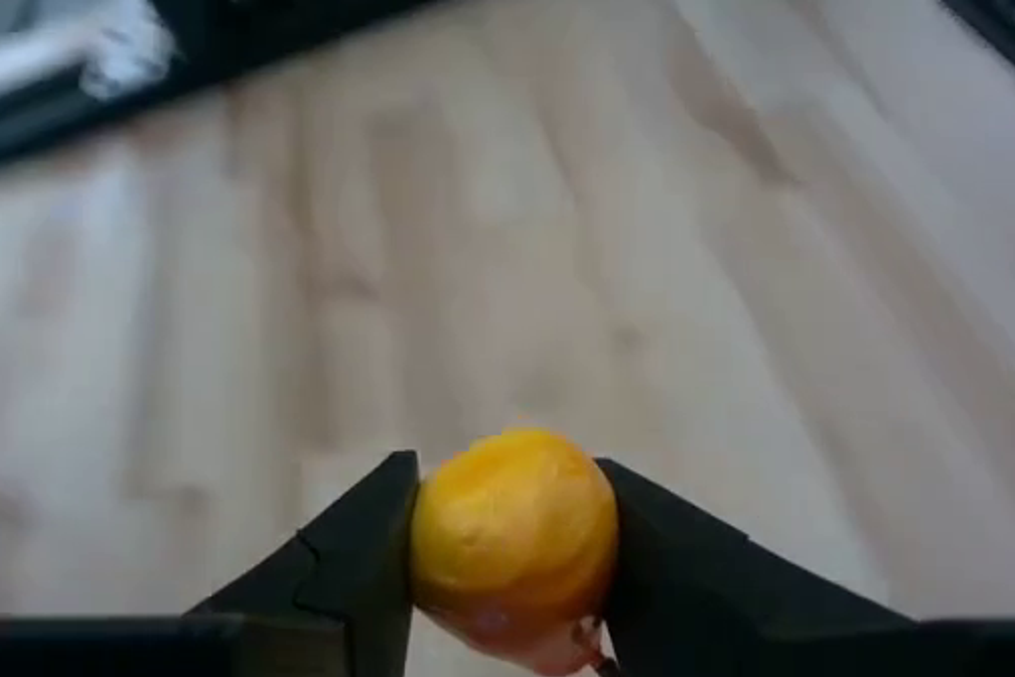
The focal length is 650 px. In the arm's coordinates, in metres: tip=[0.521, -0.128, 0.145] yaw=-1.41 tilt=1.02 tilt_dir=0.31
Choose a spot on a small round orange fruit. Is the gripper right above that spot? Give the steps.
Small round orange fruit: at (516, 532)
Spot straight below the gripper: (503, 482)
Gap right in the image ≈ 0.005 m
Gap up in the image ≈ -0.019 m
Image right, in the arm's axes = (cos(yaw), sin(yaw)) = (cos(-1.41), sin(-1.41)) = (0.160, -0.987)
Image up, in the arm's axes = (-sin(yaw), cos(yaw)) = (0.987, 0.160)
Move = gap right × image right + gap up × image up = 0.005 × (0.160, -0.987) + (-0.019) × (0.987, 0.160) = (-0.018, -0.008) m
New position = tip + move = (0.521, -0.128) + (-0.018, -0.008) = (0.503, -0.136) m
Length of the move = √((-0.018)² + (-0.008)²) = 0.01970 m
Lined up (within 0.02 m)? 0.01970 < 0.02, so yes
